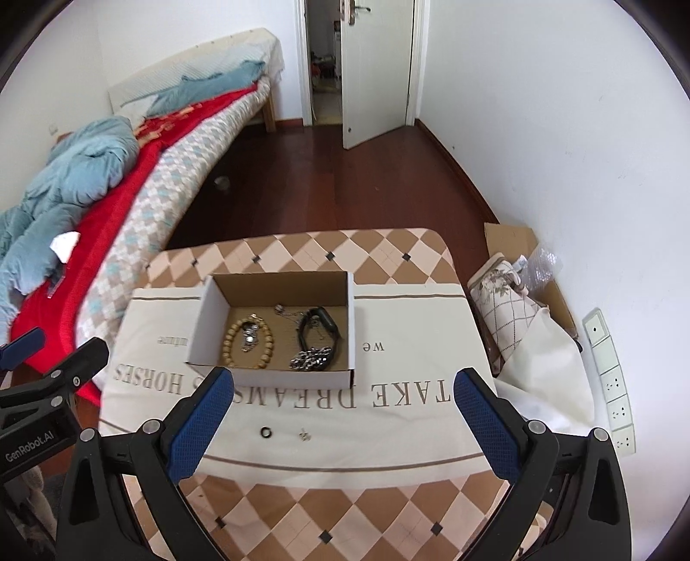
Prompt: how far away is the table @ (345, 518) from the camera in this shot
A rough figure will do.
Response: around 21 cm

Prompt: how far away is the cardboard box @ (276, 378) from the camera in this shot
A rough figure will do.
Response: around 26 cm

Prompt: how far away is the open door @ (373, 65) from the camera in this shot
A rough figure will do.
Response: around 123 cm

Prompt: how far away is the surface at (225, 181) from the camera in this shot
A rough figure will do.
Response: around 134 cm

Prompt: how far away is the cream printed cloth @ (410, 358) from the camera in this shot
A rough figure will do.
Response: around 32 cm

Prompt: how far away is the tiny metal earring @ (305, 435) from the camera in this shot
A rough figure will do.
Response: around 27 cm

